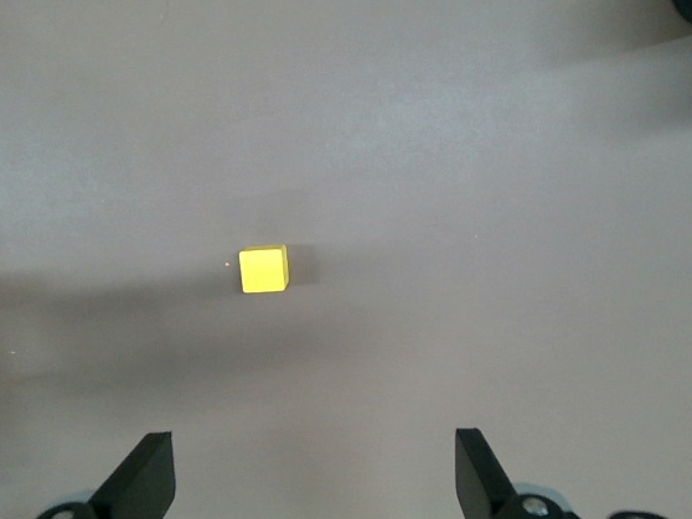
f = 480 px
Q: What's the camera's distance to the surface at (437, 237)? Roughly is fine.
A: 59 cm
Q: Estimate depth: the surface at (674, 131). Roughly is fine.
A: 56 cm
Q: Is the surface at (248, 171) out past 30 cm from the camera?
A: yes
Q: Find the depth of the surface at (129, 19). Roughly is fine.
A: 56 cm
Q: Guess how far the surface at (579, 95) is from the lens. Roughly is fine.
A: 56 cm
